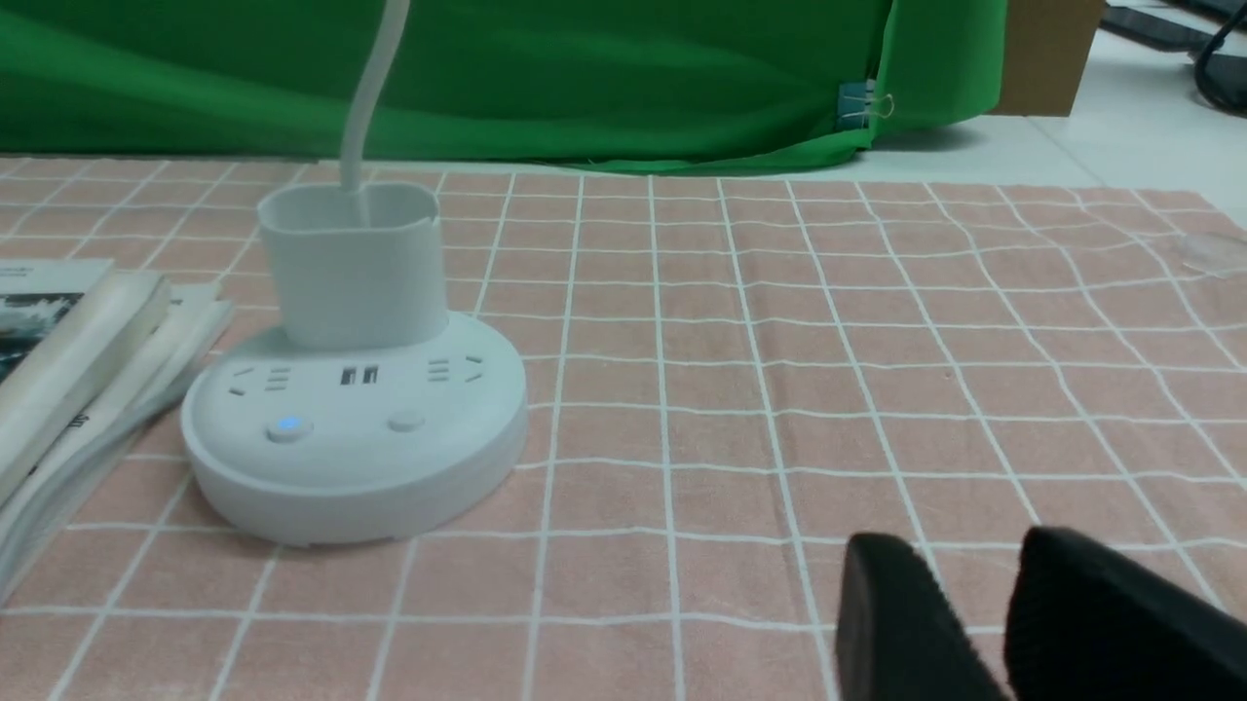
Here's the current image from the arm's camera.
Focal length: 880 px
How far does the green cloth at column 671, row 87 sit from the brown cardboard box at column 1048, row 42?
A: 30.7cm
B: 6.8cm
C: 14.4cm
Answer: A
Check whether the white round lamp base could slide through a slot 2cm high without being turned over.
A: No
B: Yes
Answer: A
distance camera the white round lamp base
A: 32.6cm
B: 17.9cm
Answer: A
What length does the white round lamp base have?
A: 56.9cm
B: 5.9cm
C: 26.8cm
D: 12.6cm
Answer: D
